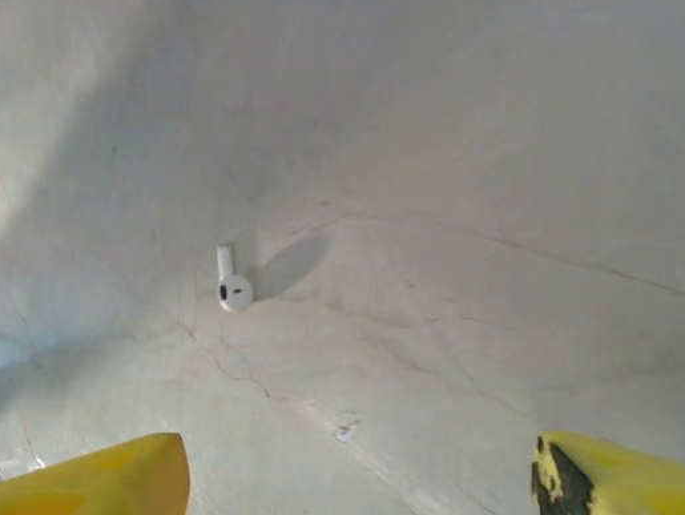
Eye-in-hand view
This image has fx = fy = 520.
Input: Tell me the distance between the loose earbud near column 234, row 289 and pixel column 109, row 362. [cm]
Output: approximately 9.6 cm
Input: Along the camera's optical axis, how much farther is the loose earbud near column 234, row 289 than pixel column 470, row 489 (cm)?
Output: approximately 4.7 cm
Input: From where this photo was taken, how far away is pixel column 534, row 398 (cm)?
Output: approximately 16.5 cm
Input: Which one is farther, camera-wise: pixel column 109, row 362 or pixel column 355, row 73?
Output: pixel column 109, row 362
